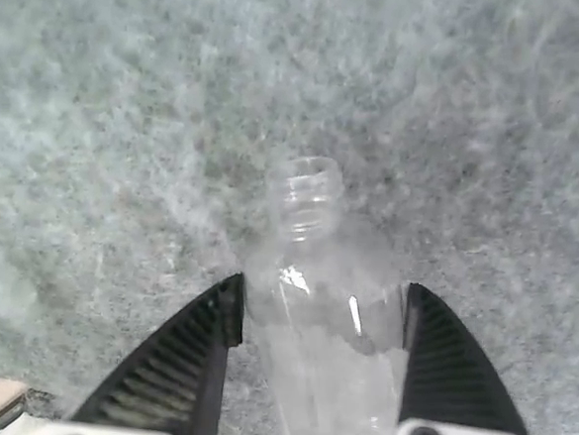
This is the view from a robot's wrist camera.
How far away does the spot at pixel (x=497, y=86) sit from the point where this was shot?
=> 11.9 cm.
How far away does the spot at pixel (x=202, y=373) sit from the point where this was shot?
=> 9.6 cm.
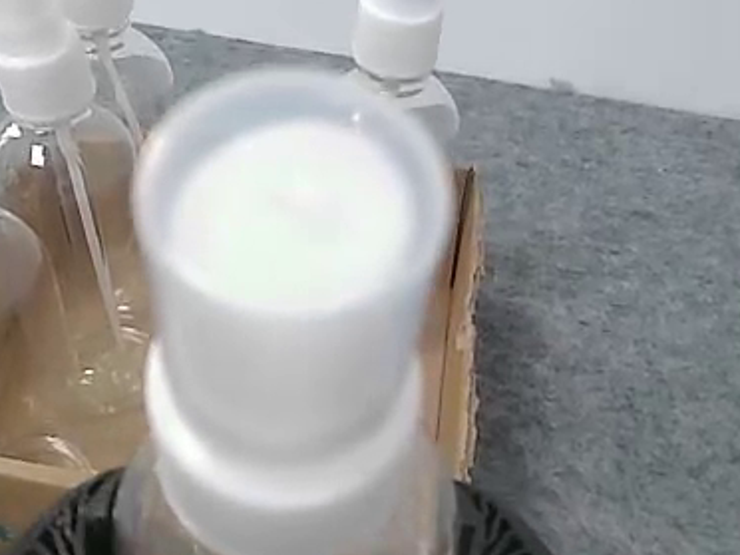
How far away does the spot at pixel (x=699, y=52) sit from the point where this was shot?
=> 48.5 cm.
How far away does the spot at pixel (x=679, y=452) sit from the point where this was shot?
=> 31.6 cm.
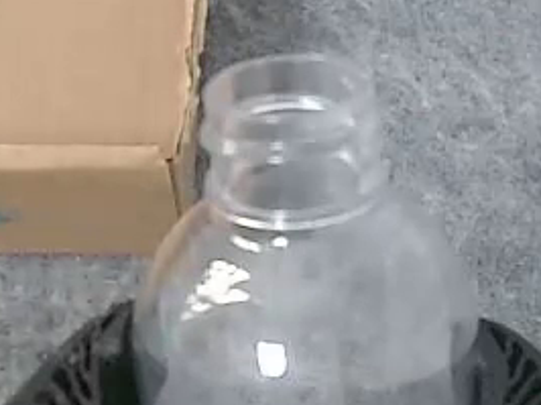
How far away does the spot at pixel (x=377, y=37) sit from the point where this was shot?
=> 24.6 cm.
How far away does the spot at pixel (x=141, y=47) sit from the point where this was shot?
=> 24.6 cm.
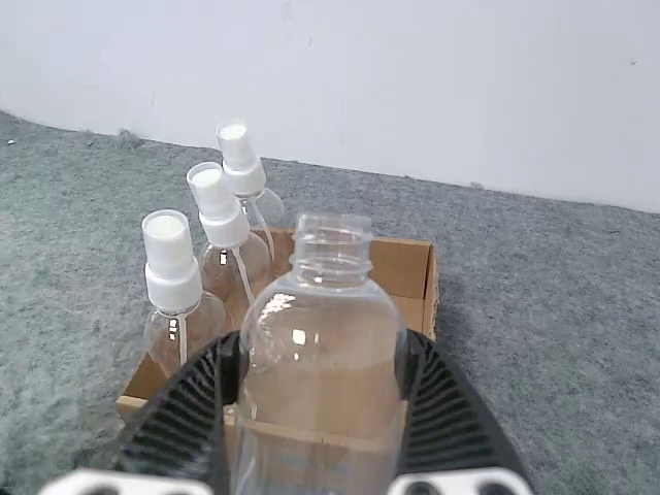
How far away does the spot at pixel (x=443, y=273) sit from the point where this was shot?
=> 36.0 cm.
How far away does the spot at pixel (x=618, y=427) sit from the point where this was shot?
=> 26.8 cm.
